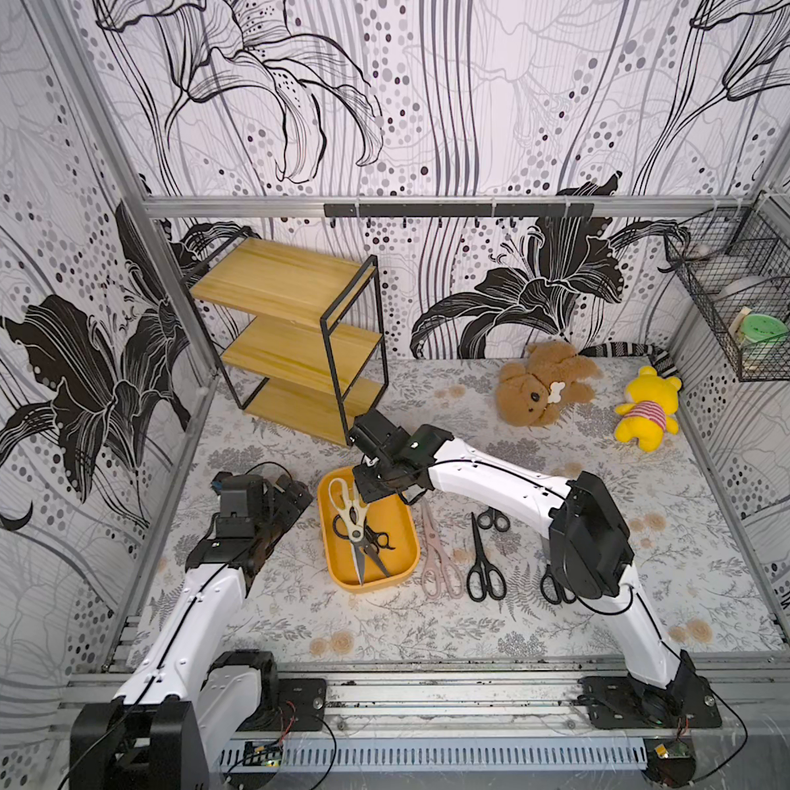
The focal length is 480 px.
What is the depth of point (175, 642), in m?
0.479
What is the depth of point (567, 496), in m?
0.552
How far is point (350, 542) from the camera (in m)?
0.841
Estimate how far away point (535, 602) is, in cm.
85.5
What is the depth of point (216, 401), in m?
1.157
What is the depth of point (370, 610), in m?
0.850
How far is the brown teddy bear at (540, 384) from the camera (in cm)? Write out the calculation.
True size ≈ 22.7 cm
Edges: (496, 411), (584, 358)
Apparent size = √((584 - 496)² + (411 - 358)²) = 103 px
Depth = focal length · true size / apparent size = 480 · 22.7 / 103 = 105.8 cm
